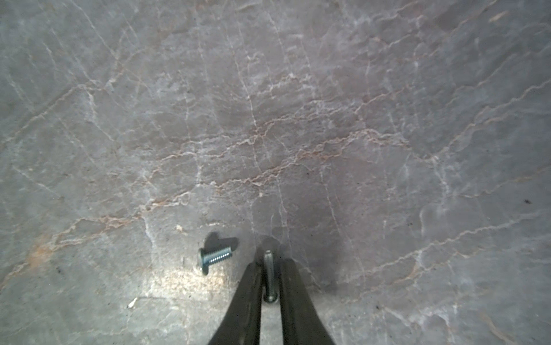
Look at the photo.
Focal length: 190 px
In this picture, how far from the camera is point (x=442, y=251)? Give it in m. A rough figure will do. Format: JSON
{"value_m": 0.10}
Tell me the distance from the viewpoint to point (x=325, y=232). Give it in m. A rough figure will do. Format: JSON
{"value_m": 0.10}
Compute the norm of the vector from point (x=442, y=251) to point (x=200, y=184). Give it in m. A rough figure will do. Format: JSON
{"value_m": 0.12}
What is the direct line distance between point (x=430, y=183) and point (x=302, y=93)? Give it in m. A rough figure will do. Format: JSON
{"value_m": 0.07}
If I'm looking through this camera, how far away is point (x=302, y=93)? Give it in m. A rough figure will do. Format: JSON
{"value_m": 0.09}
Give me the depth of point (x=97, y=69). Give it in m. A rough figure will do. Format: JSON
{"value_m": 0.09}
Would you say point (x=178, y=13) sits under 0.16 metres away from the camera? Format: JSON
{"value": true}
